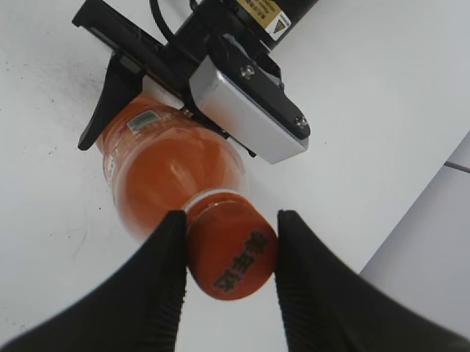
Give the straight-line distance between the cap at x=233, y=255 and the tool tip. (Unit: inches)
0.6 inches
